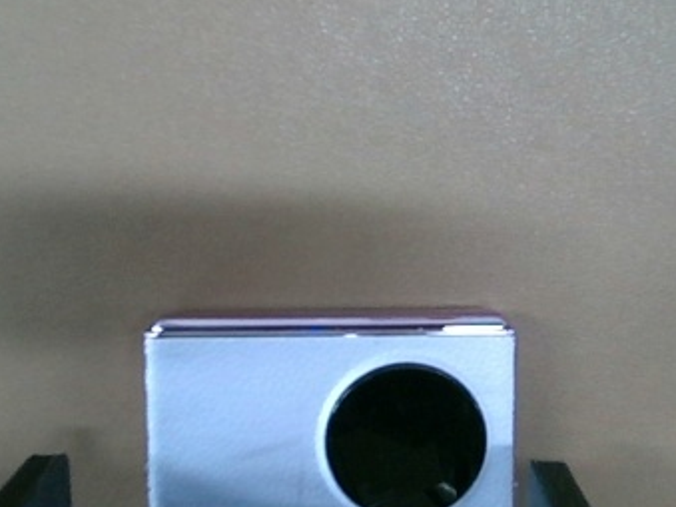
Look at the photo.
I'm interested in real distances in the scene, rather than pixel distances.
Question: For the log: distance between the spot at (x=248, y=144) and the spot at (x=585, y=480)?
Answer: 10.5 cm

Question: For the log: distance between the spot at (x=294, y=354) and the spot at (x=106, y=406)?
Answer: 4.7 cm

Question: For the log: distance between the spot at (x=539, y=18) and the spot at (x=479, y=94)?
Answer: 2.0 cm

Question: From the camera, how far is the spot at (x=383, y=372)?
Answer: 15.5 cm

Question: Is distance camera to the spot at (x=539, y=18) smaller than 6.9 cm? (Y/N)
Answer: N

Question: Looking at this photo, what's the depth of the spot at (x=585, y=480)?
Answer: 17.6 cm

